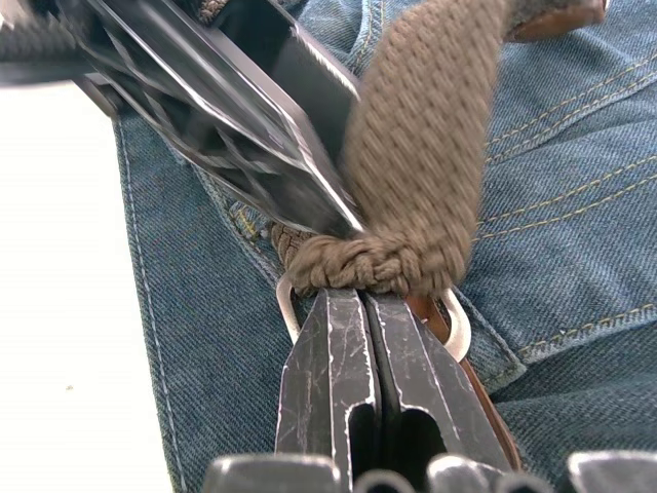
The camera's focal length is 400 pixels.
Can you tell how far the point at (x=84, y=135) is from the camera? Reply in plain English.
Looks like 16.1 centimetres.

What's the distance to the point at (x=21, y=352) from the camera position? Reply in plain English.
Depth: 12.0 centimetres.

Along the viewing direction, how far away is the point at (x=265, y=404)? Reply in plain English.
Depth: 10.3 centimetres.

